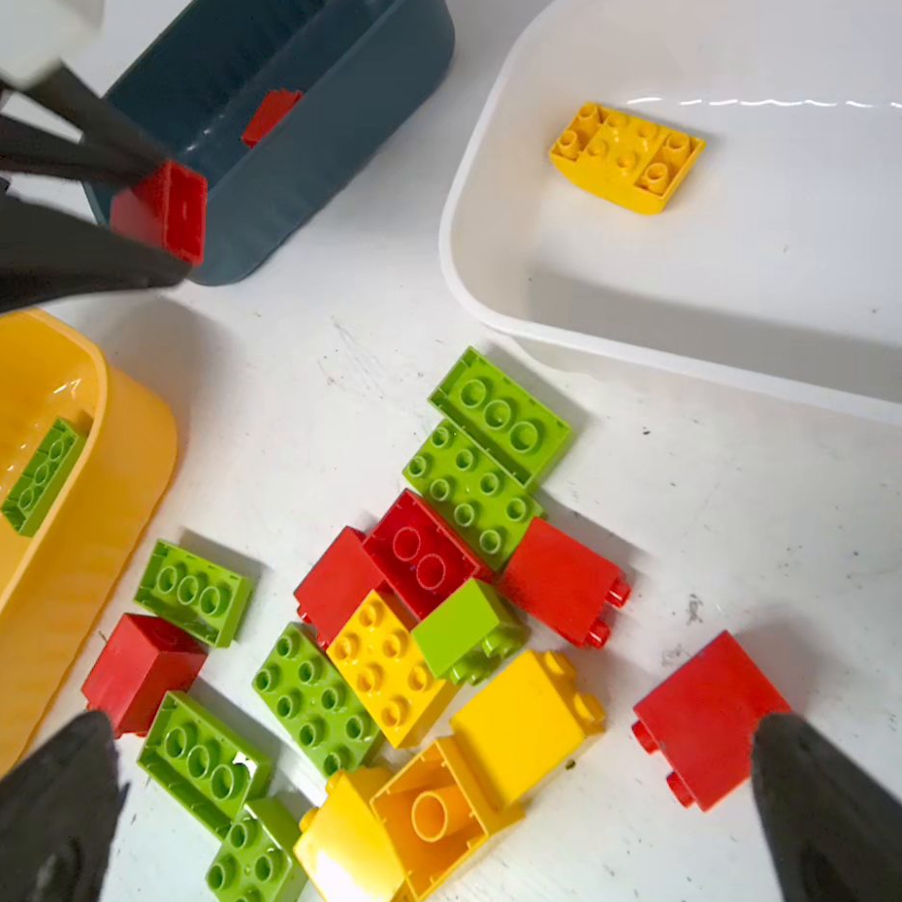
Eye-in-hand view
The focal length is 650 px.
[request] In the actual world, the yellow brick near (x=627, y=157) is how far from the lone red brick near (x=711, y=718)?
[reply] Approximately 21.1 cm
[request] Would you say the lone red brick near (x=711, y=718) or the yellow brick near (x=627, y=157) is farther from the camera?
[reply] The yellow brick
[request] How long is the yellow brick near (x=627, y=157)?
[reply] Approximately 6.2 cm
